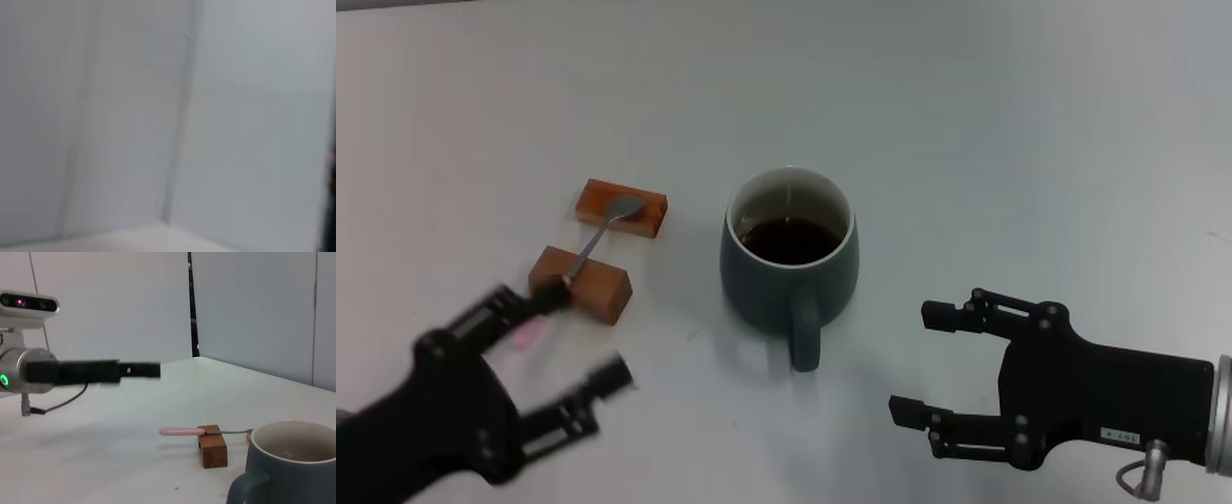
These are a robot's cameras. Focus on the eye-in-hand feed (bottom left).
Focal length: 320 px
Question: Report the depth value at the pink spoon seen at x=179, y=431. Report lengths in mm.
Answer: 418

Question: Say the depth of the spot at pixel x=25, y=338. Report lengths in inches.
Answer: 28

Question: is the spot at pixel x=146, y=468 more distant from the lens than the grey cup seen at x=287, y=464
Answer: yep

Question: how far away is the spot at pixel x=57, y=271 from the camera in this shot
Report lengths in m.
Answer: 0.71

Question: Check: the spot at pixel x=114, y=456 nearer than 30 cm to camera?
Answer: nope

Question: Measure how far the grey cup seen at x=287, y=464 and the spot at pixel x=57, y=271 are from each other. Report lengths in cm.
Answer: 65

